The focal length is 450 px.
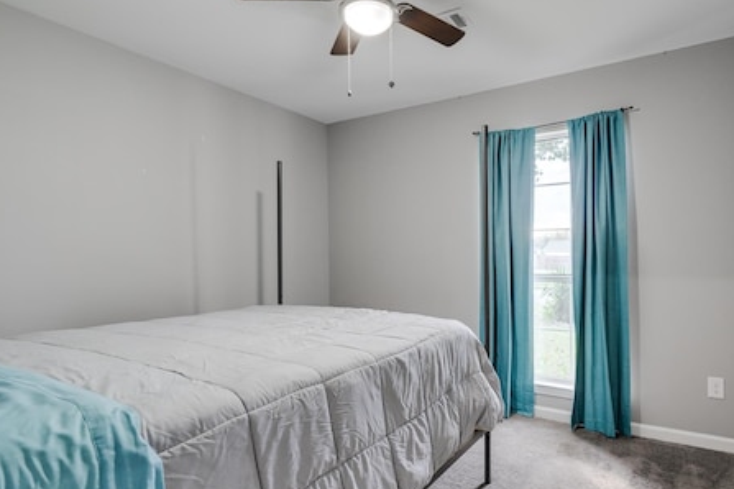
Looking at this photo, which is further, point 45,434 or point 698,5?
point 698,5

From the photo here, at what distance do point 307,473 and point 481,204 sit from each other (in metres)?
2.58

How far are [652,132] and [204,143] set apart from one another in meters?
3.07

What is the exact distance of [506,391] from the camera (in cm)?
325

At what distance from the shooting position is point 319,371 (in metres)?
1.41

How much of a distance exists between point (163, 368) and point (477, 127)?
2.88 m

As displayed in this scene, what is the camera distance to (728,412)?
2439 millimetres

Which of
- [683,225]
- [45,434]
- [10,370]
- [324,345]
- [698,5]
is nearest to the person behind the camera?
[45,434]

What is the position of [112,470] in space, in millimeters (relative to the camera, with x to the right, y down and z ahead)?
(-457, 415, 883)

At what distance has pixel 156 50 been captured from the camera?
300cm

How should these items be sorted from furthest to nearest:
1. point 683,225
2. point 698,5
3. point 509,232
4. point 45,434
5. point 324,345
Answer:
point 509,232
point 683,225
point 698,5
point 324,345
point 45,434

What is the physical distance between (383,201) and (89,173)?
2120mm

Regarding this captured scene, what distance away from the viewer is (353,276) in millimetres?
4264

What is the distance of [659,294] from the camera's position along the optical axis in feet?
8.81

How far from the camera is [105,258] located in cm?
287

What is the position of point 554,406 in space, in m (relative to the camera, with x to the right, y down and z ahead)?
(1.39, 1.20, 3.13)

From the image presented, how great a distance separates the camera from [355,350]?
1.65m

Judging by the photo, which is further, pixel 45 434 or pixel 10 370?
pixel 10 370

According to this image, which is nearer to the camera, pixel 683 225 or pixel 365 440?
pixel 365 440

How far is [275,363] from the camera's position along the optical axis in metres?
1.46

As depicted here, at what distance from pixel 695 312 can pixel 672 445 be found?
853mm

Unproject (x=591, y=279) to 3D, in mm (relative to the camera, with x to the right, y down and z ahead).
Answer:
(1513, 238, 2829)

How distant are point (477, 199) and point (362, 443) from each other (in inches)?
96.5
